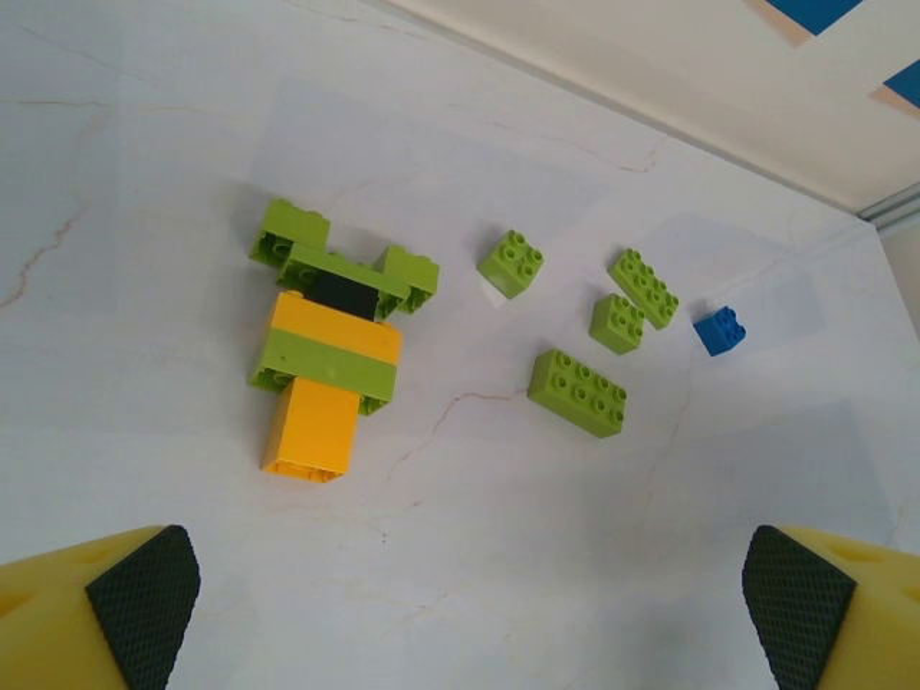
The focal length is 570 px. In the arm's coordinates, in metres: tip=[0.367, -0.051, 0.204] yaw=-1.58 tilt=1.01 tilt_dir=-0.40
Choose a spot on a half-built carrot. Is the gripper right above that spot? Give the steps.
Half-built carrot: at (331, 360)
Spot straight below the gripper: (244, 591)
Error right in the image ~ 0.017 m
Error up in the image ~ 0.097 m
Image right, in the arm's axes = (cos(yaw), sin(yaw)) = (cos(-1.58), sin(-1.58)) = (-0.009, -1.000)
Image up, in the arm's axes = (-sin(yaw), cos(yaw)) = (1.000, -0.009)
Move = error right * image right + error up * image up = 0.017 * (-0.009, -1.000) + 0.097 * (1.000, -0.009) = (0.097, -0.018) m
Target = tip + move = (0.367, -0.051) + (0.097, -0.018) = (0.464, -0.069) m
Length of the move = sqrt(0.097**2 + (-0.018)**2) = 0.099 m
Lined up (within 0.02 m)? 0.099 >= 0.02, so no
